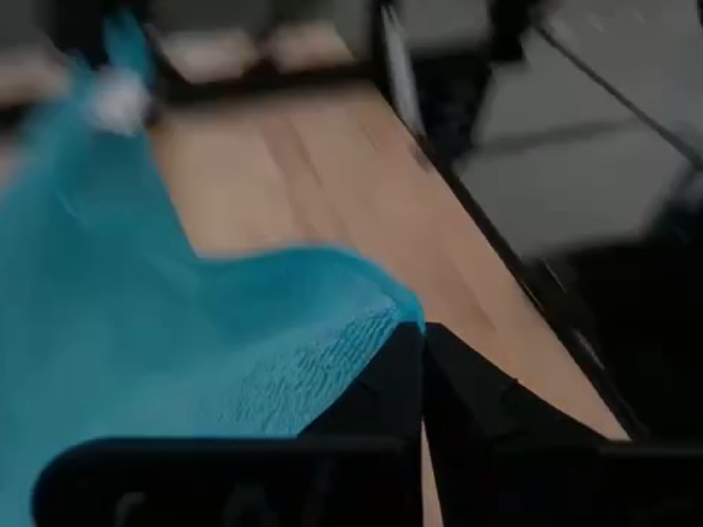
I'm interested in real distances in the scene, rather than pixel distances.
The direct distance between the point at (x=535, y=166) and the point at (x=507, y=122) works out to 331mm.
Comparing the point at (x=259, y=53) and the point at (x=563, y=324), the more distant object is the point at (x=259, y=53).
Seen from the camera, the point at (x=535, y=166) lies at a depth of 2000mm.
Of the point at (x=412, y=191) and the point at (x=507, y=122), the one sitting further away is the point at (x=507, y=122).
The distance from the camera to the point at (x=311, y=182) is 604mm.
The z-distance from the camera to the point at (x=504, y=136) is 2124mm.
